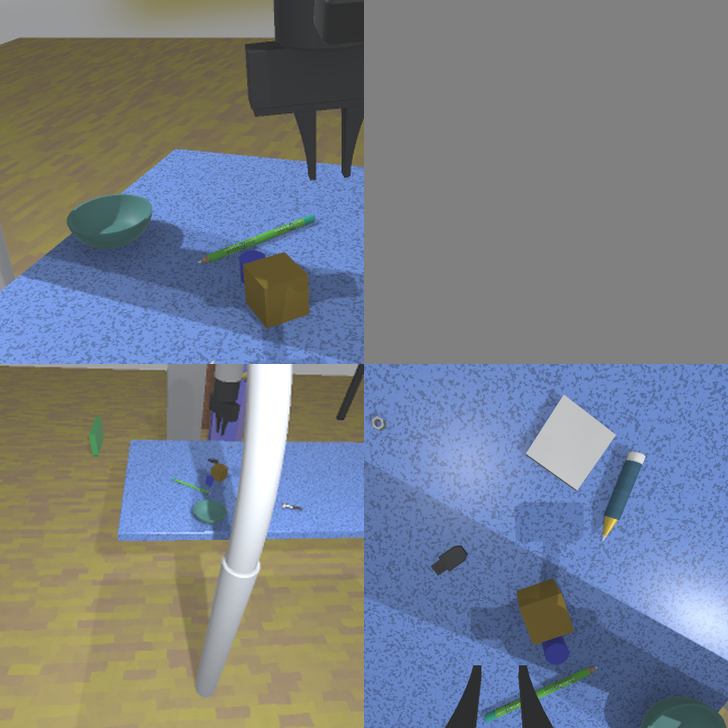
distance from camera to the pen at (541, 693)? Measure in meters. Approx. 0.292 metres.
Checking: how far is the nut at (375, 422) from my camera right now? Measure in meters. Approx. 0.212 metres.
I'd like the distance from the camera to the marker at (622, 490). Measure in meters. Approx. 0.252 metres.
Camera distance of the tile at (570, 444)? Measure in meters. Approx. 0.241 metres.
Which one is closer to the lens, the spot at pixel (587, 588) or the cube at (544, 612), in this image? The cube at (544, 612).
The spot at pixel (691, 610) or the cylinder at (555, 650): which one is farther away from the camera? The spot at pixel (691, 610).
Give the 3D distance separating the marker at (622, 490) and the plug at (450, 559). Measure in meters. Approx. 0.175 metres.
